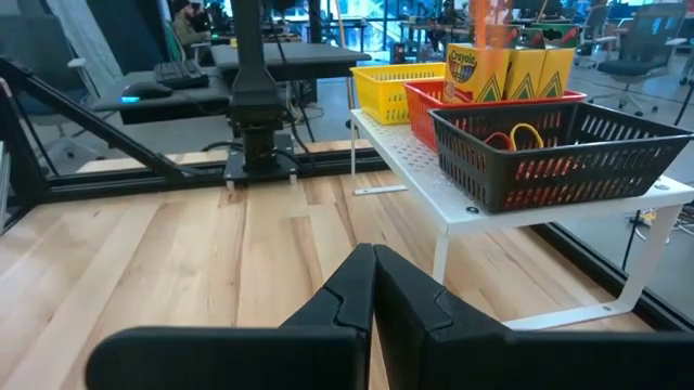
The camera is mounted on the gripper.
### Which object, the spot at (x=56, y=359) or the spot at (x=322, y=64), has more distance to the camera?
the spot at (x=322, y=64)

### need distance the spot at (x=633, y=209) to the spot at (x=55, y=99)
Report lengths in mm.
701 mm

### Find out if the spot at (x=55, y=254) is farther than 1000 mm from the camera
nope

